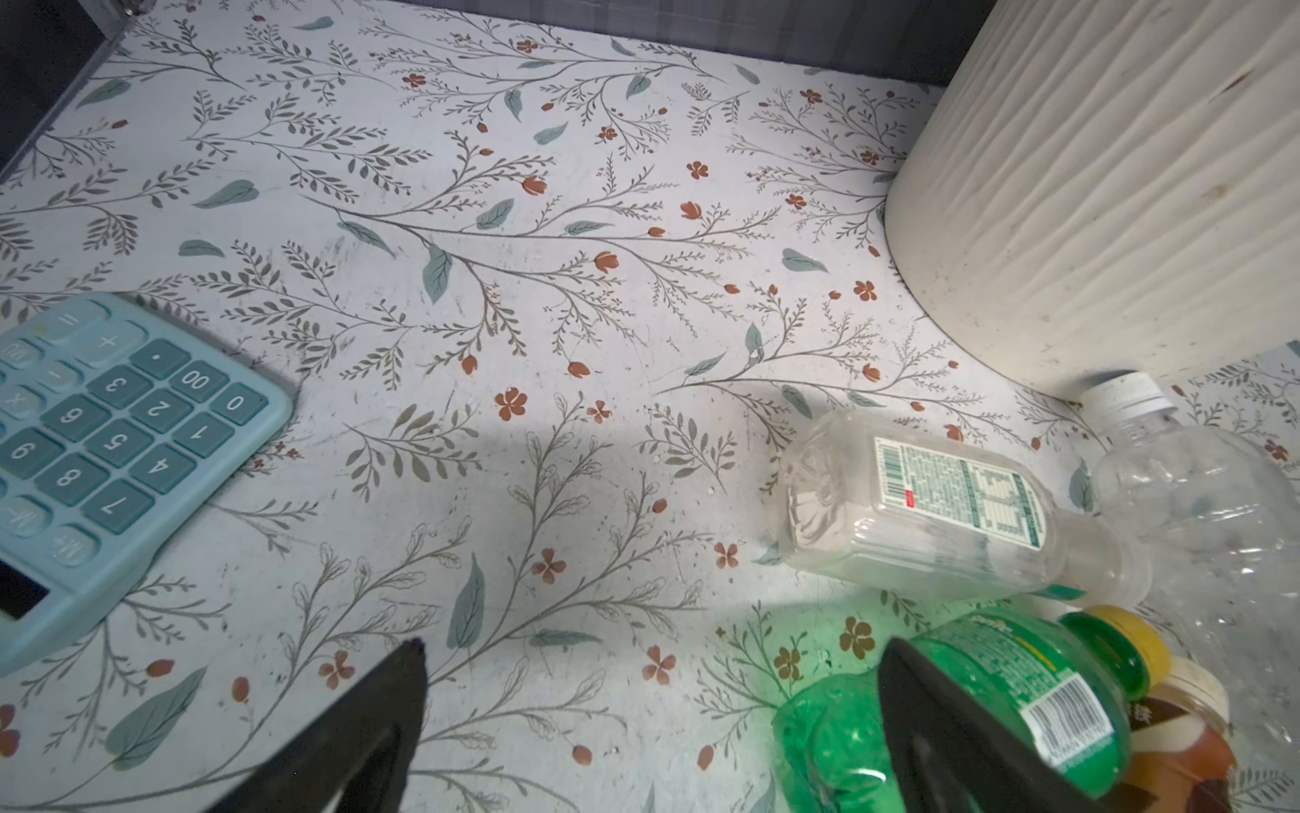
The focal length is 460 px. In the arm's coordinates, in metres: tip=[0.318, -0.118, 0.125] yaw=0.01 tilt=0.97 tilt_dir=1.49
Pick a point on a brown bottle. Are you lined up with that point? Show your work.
Brown bottle: pixel (1175, 780)
Spot straight below the gripper: (613, 672)
Error right in the picture ≈ 0.204 m
Error up in the picture ≈ -0.035 m
Picture right, in the arm's axes = (cos(yaw), sin(yaw)) = (cos(0.01), sin(0.01)) = (1.000, 0.010)
Picture up, in the arm's axes = (-sin(yaw), cos(yaw)) = (-0.010, 1.000)
Move = error right × picture right + error up × picture up = 0.204 × (1.000, 0.010) + (-0.035) × (-0.010, 1.000) = (0.204, -0.033) m
Goal = tip + move = (0.318, -0.118) + (0.204, -0.033) = (0.522, -0.151) m
Length of the move = √(0.204² + (-0.033)²) = 0.207 m
Lined up (within 0.02 m)? 0.207 ≥ 0.02, so no
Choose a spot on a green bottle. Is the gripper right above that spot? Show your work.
Green bottle: pixel (1058, 679)
Spot straight below the gripper: (613, 672)
Error right in the picture ≈ 0.149 m
Error up in the picture ≈ -0.003 m
Picture right, in the arm's axes = (cos(yaw), sin(yaw)) = (cos(0.01), sin(0.01)) = (1.000, 0.010)
Picture up, in the arm's axes = (-sin(yaw), cos(yaw)) = (-0.010, 1.000)
Move = error right × picture right + error up × picture up = 0.149 × (1.000, 0.010) + (-0.003) × (-0.010, 1.000) = (0.149, -0.002) m
Goal = tip + move = (0.318, -0.118) + (0.149, -0.002) = (0.467, -0.120) m
Length of the move = √(0.149² + (-0.002)²) = 0.149 m
Lined up (within 0.02 m)? 0.149 ≥ 0.02, so no
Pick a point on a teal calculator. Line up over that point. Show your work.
Teal calculator: pixel (137, 416)
Spot straight below the gripper: (613, 672)
Error right in the picture ≈ -0.202 m
Error up in the picture ≈ 0.090 m
Picture right, in the arm's axes = (cos(yaw), sin(yaw)) = (cos(0.01), sin(0.01)) = (1.000, 0.010)
Picture up, in the arm's axes = (-sin(yaw), cos(yaw)) = (-0.010, 1.000)
Move = error right × picture right + error up × picture up = -0.202 × (1.000, 0.010) + 0.090 × (-0.010, 1.000) = (-0.203, 0.088) m
Goal = tip + move = (0.318, -0.118) + (-0.203, 0.088) = (0.115, -0.030) m
Length of the move = √((-0.203)² + 0.088²) = 0.221 m
Lined up before the move (within 0.02 m)? 0.221 ≥ 0.02, so no
